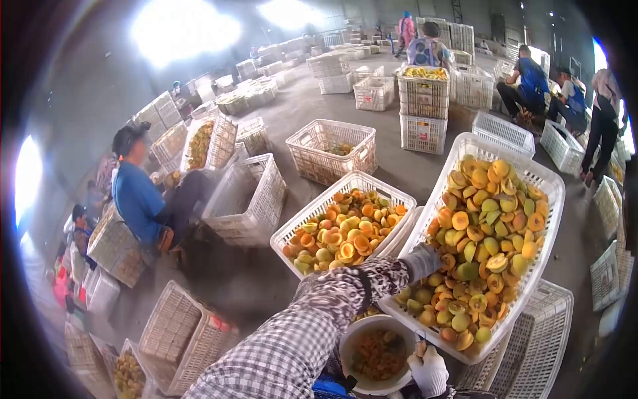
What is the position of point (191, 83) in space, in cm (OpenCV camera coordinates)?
(-337.1, -299.3, 348.8)

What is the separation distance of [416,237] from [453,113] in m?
1.691

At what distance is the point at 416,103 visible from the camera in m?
1.106

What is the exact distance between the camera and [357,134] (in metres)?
1.290

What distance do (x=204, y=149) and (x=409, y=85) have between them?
151.8cm

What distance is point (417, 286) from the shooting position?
55.3 cm

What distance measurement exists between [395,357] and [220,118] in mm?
1800

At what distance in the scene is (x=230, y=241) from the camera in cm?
112.0

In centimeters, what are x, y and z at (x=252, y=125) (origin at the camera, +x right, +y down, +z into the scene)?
(-76.2, -80.0, 184.4)

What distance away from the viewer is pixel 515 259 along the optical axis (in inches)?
12.63

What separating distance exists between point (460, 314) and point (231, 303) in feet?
4.702

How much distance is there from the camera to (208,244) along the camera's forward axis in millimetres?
1147

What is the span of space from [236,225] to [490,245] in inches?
41.92

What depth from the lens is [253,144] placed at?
1665 millimetres

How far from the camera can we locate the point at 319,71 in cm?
234.2

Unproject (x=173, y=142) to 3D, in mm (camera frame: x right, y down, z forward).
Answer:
(-1801, -723, 1787)

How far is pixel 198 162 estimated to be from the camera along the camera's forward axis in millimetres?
1337
